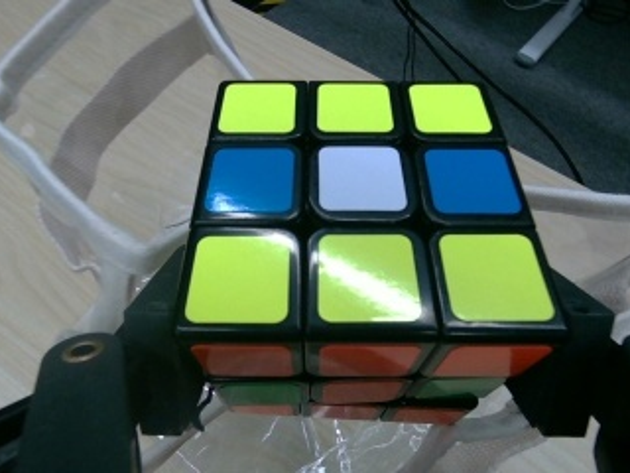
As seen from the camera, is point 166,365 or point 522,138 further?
point 522,138

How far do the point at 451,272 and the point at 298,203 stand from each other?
0.028m

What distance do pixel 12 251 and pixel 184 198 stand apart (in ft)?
0.415

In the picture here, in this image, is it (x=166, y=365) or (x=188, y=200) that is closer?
(x=166, y=365)

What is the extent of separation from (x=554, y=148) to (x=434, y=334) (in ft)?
4.750

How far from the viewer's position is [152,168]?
1.157 feet

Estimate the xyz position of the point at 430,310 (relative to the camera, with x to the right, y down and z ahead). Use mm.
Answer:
(17, 11, 64)

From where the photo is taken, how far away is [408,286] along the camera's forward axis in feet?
0.216

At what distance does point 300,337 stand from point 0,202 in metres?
0.357

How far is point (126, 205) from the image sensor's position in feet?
1.091

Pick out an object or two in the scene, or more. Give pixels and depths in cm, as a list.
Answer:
- cube (365, 215): 7.2 cm

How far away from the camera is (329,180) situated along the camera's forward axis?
77 millimetres

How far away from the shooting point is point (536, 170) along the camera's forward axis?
388mm

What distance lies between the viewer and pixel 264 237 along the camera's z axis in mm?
70

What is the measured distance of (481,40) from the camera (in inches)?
60.44

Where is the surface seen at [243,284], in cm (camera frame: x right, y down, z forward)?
(-1.1, 0.7, 6.6)

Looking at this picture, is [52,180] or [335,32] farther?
[335,32]

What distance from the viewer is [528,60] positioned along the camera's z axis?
1.448 meters
